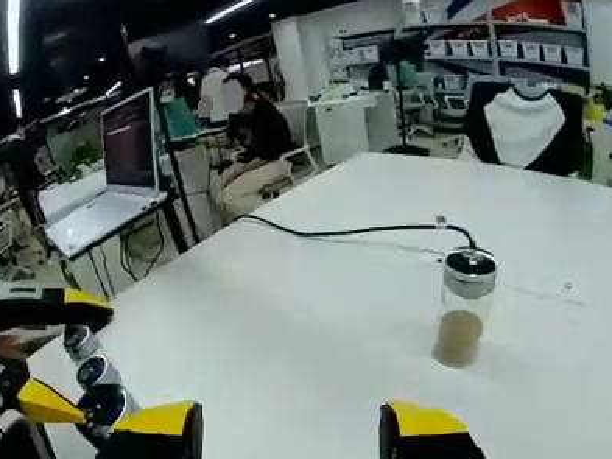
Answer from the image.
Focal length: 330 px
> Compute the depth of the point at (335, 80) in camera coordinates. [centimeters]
564.5 cm
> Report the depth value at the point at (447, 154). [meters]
3.607 m
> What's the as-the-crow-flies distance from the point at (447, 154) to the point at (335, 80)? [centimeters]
298.9 cm
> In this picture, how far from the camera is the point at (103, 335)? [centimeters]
46.0 cm
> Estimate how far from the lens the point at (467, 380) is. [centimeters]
29.5 cm
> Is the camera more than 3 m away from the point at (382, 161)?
no
